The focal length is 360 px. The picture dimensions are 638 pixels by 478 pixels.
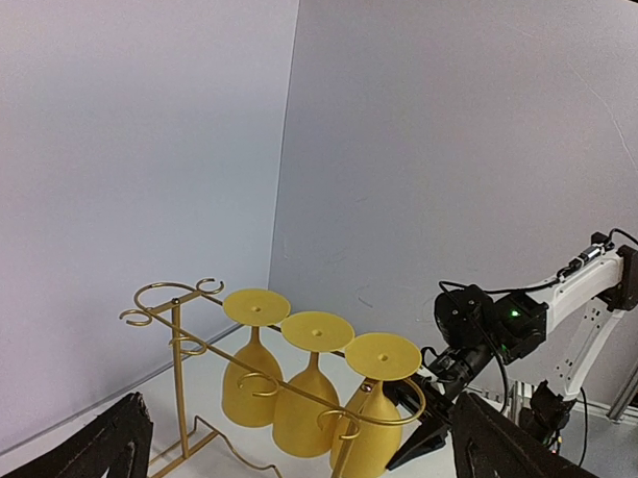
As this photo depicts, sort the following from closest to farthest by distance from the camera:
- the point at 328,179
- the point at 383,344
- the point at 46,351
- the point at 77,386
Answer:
1. the point at 383,344
2. the point at 46,351
3. the point at 77,386
4. the point at 328,179

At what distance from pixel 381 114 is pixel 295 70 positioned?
264mm

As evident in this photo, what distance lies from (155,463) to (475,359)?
52.3 cm

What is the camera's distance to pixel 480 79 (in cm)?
66.0

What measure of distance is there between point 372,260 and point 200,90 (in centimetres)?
56.1

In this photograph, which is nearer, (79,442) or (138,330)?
(79,442)

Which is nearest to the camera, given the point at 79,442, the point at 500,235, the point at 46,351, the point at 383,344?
the point at 79,442

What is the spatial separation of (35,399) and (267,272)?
709mm

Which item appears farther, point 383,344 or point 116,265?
point 116,265

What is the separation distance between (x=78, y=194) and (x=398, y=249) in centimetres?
68.6

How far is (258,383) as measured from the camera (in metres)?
0.395

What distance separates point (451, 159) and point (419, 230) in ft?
0.591

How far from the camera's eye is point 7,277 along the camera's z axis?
38.6 centimetres

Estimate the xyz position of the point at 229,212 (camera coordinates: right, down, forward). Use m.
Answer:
(-0.210, -0.061, 0.819)

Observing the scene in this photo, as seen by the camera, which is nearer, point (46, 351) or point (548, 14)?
point (46, 351)

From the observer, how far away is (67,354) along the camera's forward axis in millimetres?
502

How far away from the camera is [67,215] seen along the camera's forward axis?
46.2 cm

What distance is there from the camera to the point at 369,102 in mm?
790

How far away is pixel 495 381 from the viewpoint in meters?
0.776

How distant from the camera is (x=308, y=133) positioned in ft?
2.895

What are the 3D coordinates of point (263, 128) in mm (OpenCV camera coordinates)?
(-135, -270, 834)

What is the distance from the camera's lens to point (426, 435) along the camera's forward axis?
341 millimetres

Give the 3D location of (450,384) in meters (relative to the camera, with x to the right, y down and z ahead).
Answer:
(0.161, 0.176, 0.387)
